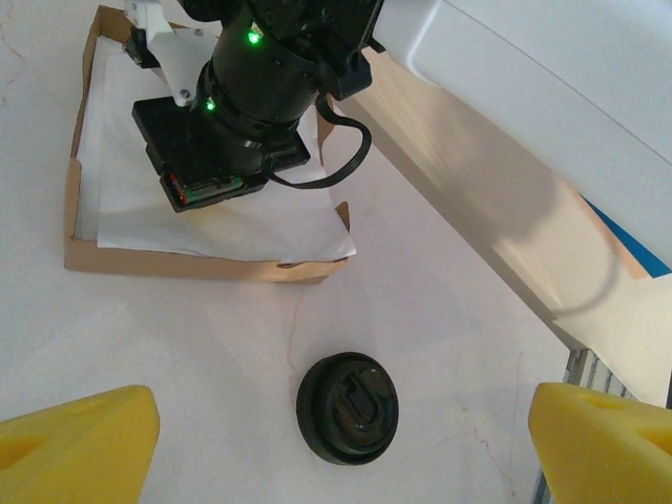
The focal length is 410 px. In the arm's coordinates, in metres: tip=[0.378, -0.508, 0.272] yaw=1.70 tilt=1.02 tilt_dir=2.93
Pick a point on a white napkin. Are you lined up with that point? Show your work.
White napkin: at (286, 225)
Where the gripper would land if it went straight down: (174, 448)
Offset right in the image ≈ 0.055 m
Offset up in the image ≈ 0.171 m
Image right, in the arm's axes = (cos(yaw), sin(yaw)) = (cos(1.70), sin(1.70)) = (-0.129, 0.992)
Image up, in the arm's axes = (-sin(yaw), cos(yaw)) = (-0.992, -0.129)
Move = offset right × image right + offset up × image up = 0.055 × (-0.129, 0.992) + 0.171 × (-0.992, -0.129) = (-0.177, 0.033) m
New position = tip + move = (0.378, -0.508) + (-0.177, 0.033) = (0.201, -0.475) m
Distance to move = √((-0.177)² + 0.033²) = 0.180 m
Lined up (within 0.02 m)? 0.180 ≥ 0.02, so no
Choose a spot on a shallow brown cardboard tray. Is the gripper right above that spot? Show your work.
Shallow brown cardboard tray: at (85, 256)
Where the gripper would land if it went straight down: (174, 448)
Offset right in the image ≈ -0.082 m
Offset up in the image ≈ 0.114 m
Image right, in the arm's axes = (cos(yaw), sin(yaw)) = (cos(1.70), sin(1.70)) = (-0.129, 0.992)
Image up, in the arm's axes = (-sin(yaw), cos(yaw)) = (-0.992, -0.129)
Move = offset right × image right + offset up × image up = -0.082 × (-0.129, 0.992) + 0.114 × (-0.992, -0.129) = (-0.103, -0.096) m
New position = tip + move = (0.378, -0.508) + (-0.103, -0.096) = (0.275, -0.604) m
Distance to move = √((-0.103)² + (-0.096)²) = 0.141 m
Lined up (within 0.02 m)? 0.141 ≥ 0.02, so no
